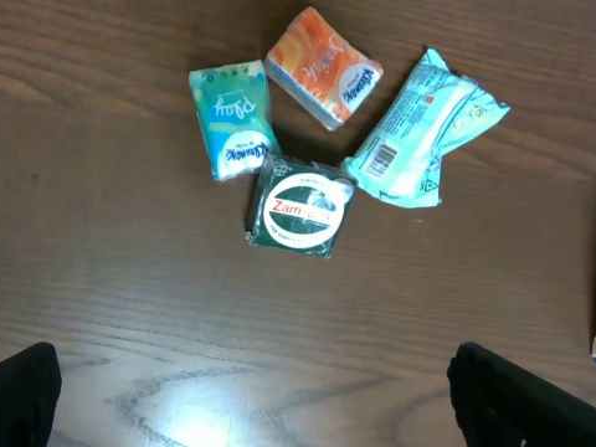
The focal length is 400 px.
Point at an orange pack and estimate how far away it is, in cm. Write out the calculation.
Pixel: (328, 75)
Edges: (283, 36), (361, 102)
Size in pixels = √((361 − 283)² + (102 − 36)²) = 102 px
Physical size ≈ 7.2 cm
Distance from the camera = focal length × physical size ÷ size in pixels = 400 × 7.2 ÷ 102 = 28.2 cm
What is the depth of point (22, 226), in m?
0.288
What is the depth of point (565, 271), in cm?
34.5
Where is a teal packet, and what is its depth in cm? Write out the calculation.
Pixel: (443, 111)
Edges: (379, 198), (469, 78)
Size in pixels = √((469 − 379)² + (198 − 78)²) = 150 px
Physical size ≈ 10.8 cm
Distance from the camera = focal length × physical size ÷ size in pixels = 400 × 10.8 ÷ 150 = 28.8 cm
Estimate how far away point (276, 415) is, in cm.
31.3
